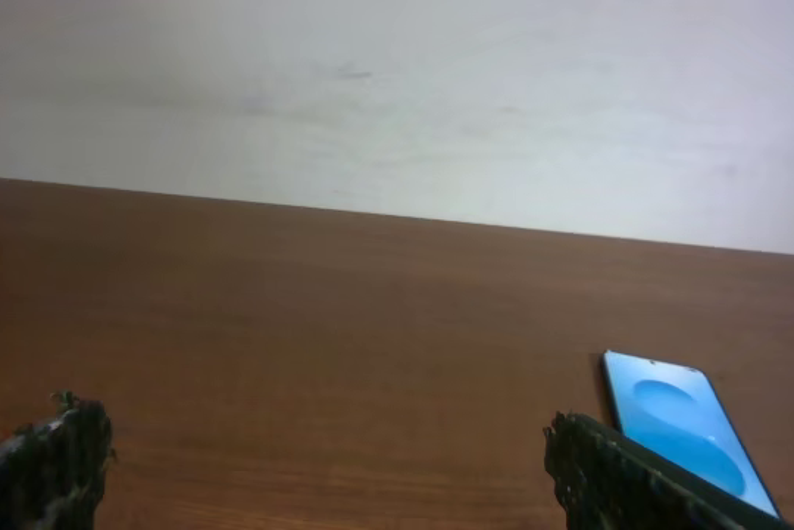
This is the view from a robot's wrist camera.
the phone from gripper fingertips:
342mm
